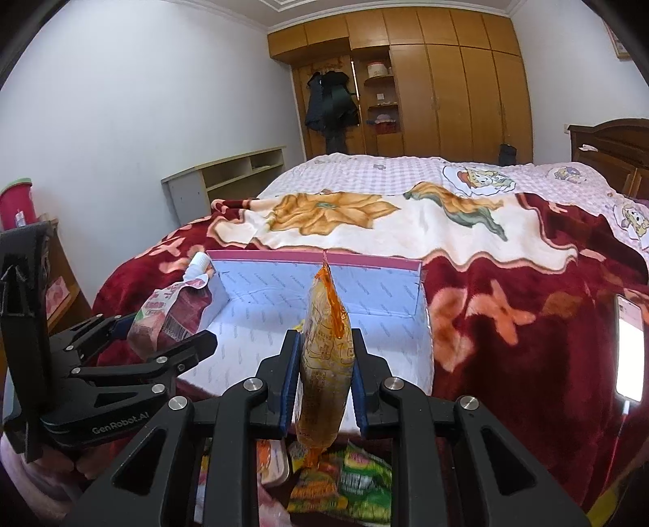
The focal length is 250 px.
### Of the two, the spot at (x=332, y=352) and the spot at (x=252, y=360), which one is farther back?
The spot at (x=252, y=360) is deeper.

### Which has the lower depth value, the spot at (x=321, y=85) or the spot at (x=347, y=360)?
It looks like the spot at (x=347, y=360) is nearer.

### Calculate the distance from the spot at (x=332, y=352) to the spot at (x=111, y=305). Use cm. Roughly is fine.
approx 45 cm

